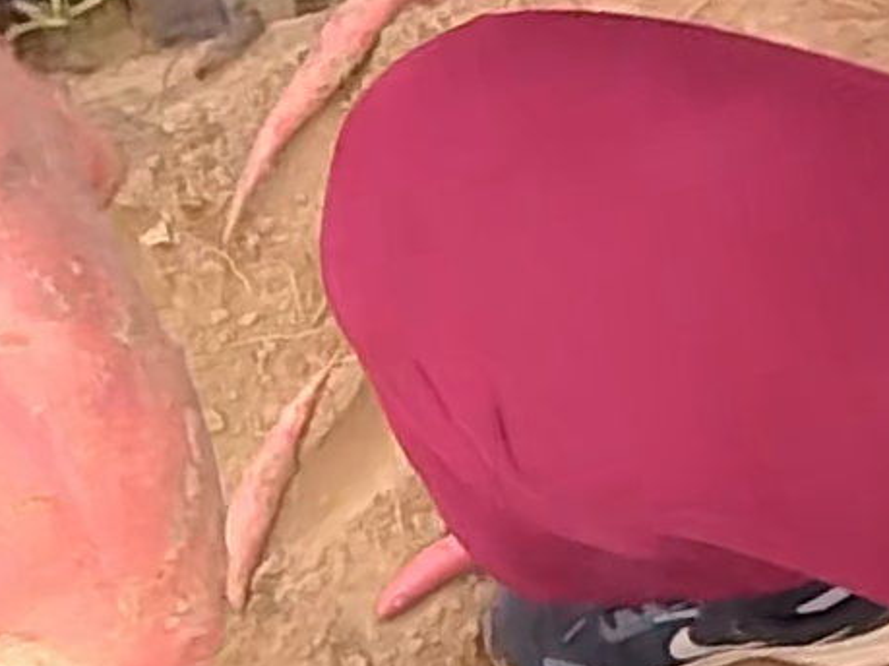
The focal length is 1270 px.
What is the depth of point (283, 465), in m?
0.771
